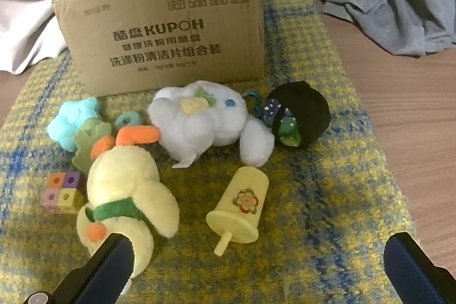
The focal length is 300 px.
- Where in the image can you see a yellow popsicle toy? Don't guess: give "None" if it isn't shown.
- [239, 204]
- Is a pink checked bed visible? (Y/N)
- N
